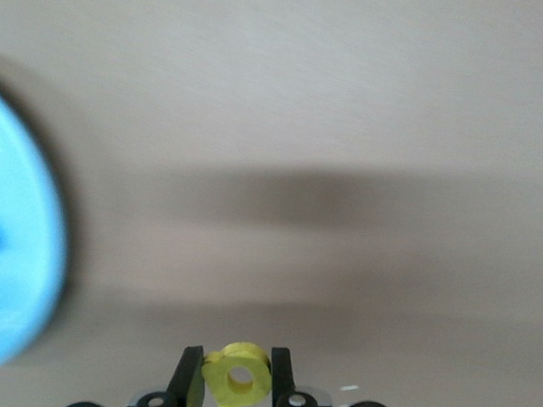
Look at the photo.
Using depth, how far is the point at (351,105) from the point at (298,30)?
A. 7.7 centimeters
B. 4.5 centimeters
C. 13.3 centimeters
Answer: B
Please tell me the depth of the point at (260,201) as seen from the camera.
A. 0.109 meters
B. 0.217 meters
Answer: B
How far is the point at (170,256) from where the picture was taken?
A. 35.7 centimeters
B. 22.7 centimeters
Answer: B
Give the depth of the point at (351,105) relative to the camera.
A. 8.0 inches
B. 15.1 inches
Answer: A
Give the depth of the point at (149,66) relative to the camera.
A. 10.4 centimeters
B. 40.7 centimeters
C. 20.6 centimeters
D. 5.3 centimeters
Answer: C
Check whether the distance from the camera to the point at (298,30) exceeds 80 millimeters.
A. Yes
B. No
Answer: A
